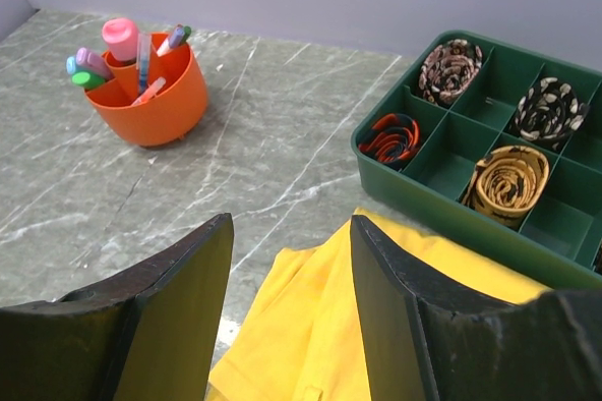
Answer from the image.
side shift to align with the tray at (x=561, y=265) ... 21.5 centimetres to the right.
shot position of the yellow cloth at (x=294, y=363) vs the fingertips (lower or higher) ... Lower.
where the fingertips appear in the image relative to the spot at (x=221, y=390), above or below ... Above.
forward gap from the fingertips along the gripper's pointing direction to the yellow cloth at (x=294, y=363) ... 1.8 centimetres.
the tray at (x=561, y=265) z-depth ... 32.3 centimetres.
